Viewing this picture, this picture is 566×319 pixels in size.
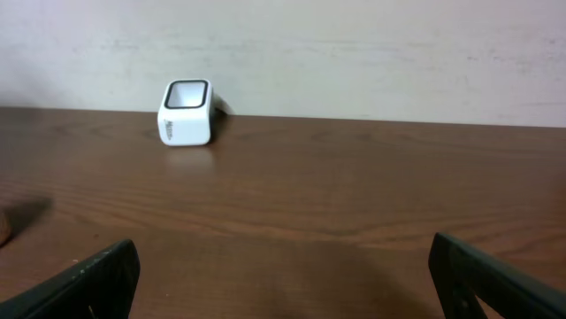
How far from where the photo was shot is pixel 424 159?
45.6cm

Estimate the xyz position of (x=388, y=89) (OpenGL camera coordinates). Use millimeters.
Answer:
(209, 133, -552)

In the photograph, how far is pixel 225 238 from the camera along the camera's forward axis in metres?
0.32

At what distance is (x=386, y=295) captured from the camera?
0.847ft

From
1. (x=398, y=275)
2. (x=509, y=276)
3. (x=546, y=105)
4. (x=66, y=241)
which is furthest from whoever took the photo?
(x=546, y=105)

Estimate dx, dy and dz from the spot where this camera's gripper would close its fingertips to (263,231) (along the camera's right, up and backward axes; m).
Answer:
(-0.020, -0.049, -0.234)

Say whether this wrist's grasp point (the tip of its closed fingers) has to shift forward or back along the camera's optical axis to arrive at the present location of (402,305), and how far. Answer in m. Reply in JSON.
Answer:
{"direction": "forward", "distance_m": 0.155}

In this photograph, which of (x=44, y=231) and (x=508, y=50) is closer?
(x=44, y=231)

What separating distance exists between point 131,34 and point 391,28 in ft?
1.63

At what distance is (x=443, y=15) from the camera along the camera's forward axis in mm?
478

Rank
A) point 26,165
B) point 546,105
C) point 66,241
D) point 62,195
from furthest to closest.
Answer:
point 546,105, point 26,165, point 62,195, point 66,241

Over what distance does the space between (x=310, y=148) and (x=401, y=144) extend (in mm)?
159

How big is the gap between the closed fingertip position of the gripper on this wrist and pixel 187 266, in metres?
0.23

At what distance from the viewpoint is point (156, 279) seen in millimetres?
277

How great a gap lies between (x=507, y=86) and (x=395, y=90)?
0.20m

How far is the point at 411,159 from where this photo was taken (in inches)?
18.07

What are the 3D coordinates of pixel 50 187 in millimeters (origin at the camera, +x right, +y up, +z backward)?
(-330, -42, -409)

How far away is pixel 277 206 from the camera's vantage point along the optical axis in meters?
0.37

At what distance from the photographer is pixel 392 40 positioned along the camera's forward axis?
508 millimetres

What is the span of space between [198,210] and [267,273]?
13.1cm

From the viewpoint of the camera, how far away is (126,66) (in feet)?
1.98

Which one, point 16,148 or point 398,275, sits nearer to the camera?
point 398,275

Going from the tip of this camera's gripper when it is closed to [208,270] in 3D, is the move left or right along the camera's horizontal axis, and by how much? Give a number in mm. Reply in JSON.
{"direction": "left", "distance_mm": 72}

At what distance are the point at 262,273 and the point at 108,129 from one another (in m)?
0.47

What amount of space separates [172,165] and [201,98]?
0.442ft

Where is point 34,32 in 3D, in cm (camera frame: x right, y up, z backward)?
(-51.3, 26.3, -59.5)

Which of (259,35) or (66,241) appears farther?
(259,35)
